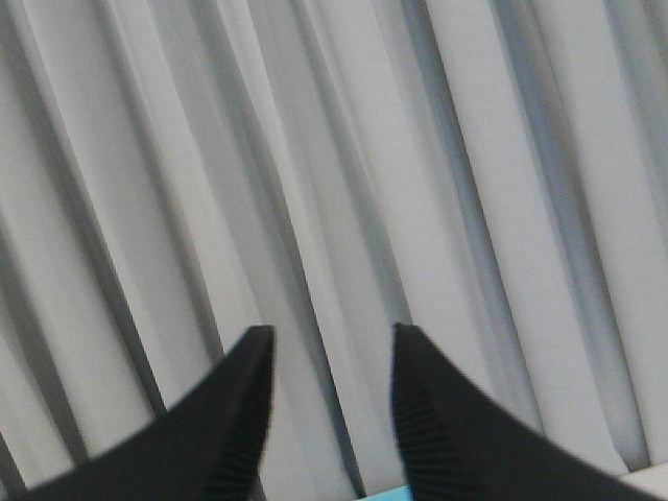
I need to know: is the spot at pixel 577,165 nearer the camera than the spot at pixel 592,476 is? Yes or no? no
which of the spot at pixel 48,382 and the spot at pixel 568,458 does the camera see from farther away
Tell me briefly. the spot at pixel 48,382
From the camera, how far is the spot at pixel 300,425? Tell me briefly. 65.3 centimeters from the camera.
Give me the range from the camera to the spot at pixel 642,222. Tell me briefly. Roughly 60.3 centimeters from the viewpoint.
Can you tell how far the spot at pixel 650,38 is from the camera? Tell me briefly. Roughly 58.5 centimeters.
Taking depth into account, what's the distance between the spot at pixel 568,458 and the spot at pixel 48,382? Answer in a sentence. The distance is about 74.6 centimeters.
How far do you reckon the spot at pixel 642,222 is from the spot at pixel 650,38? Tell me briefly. Roughly 20.9 centimeters in a straight line.
